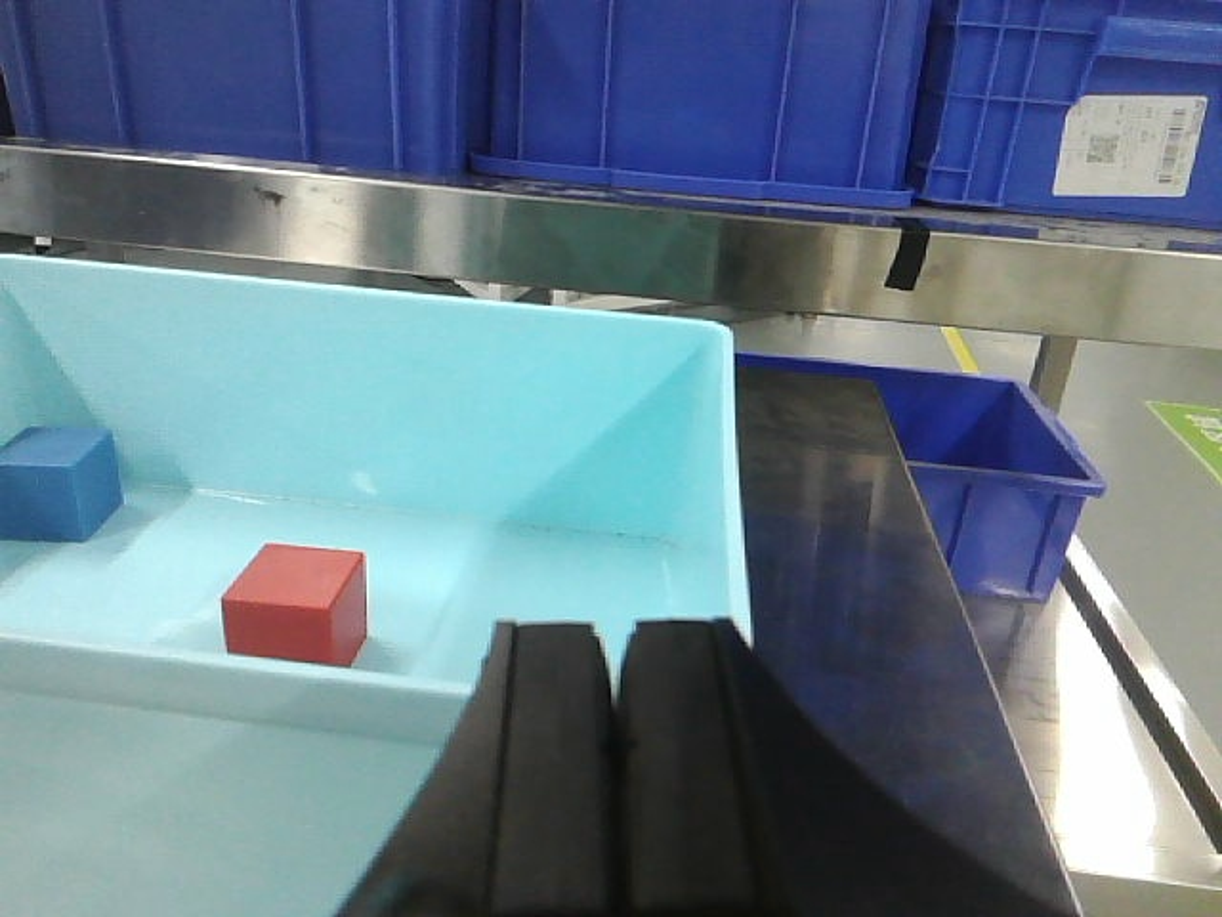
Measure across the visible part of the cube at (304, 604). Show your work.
True span ~ 4.9 cm
Edge pixels: (222, 597), (366, 610)
Span in pixels = sqrt((366 - 222)**2 + (610 - 597)**2) = 145 px
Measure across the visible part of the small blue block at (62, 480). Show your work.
True span ~ 4.7 cm
Edge pixels: (62, 426), (62, 541)
Span in pixels = 541 - 426 = 115 px
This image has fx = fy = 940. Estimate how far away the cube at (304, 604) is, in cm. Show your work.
Distance = focal length * true span / span in pixels = 940 * 4.9 / 145 = 31.8 cm
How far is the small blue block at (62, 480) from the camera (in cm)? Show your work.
Distance = focal length * true span / span in pixels = 940 * 4.7 / 115 = 38.4 cm
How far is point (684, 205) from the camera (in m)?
0.631
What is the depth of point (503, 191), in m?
0.601
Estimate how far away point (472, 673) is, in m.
0.322
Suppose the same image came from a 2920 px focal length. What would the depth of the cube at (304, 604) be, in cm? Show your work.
Distance = focal length * true span / span in pixels = 2920 * 4.9 / 145 = 98.7 cm
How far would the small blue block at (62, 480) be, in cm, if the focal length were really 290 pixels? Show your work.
Distance = focal length * true span / span in pixels = 290 * 4.7 / 115 = 11.9 cm
